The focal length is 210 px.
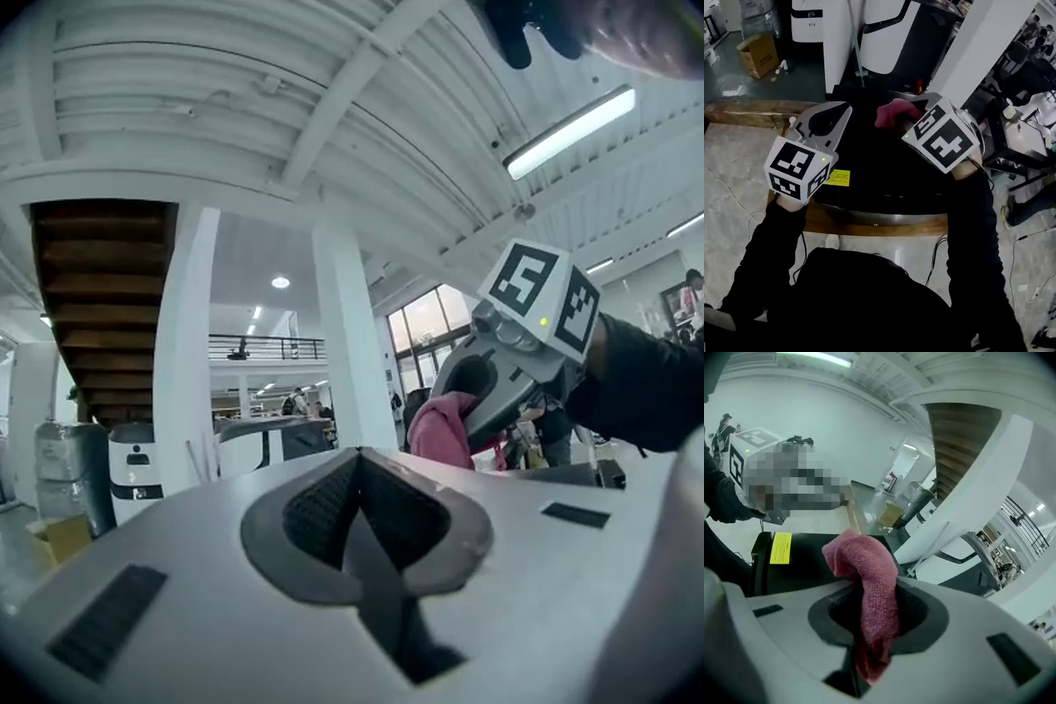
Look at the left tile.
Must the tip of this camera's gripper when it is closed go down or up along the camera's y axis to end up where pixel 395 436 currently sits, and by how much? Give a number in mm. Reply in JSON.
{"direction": "down", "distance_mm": 404}

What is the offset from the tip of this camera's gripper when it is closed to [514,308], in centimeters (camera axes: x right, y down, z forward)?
(12.1, -8.5, 2.8)

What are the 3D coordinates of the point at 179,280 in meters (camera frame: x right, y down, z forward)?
(-0.894, -0.369, 0.863)

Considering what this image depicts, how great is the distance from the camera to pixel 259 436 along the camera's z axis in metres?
1.123

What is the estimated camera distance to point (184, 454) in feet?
2.585

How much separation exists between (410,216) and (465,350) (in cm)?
205.8

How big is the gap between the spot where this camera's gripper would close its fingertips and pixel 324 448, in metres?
1.325

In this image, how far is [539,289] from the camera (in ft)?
0.389

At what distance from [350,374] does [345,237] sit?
0.943 m

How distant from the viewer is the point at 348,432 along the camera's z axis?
1056 mm

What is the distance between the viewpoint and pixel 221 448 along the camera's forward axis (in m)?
1.071

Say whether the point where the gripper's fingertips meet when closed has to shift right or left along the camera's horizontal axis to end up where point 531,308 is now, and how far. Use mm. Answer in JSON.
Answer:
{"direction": "right", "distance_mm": 124}

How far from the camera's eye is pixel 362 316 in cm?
117.0

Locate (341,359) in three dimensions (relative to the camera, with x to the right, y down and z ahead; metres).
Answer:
(-0.055, 0.040, 1.107)

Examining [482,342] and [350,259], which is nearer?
[482,342]

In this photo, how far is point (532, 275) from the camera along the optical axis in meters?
0.126

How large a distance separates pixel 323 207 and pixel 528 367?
1.633 metres

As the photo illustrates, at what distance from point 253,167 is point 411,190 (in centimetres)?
124.2

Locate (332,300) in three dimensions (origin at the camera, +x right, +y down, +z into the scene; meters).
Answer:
(-0.117, -0.303, 1.192)

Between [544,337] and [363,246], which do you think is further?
[363,246]

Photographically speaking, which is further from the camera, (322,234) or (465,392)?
(322,234)

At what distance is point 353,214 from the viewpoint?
1.466 meters

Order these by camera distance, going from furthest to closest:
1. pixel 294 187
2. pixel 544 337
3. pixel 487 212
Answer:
1. pixel 487 212
2. pixel 294 187
3. pixel 544 337

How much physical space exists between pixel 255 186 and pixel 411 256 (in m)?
1.547

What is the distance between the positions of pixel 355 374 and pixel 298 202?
3.971 feet

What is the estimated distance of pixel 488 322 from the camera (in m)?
0.168

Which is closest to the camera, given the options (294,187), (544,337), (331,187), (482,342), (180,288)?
(544,337)
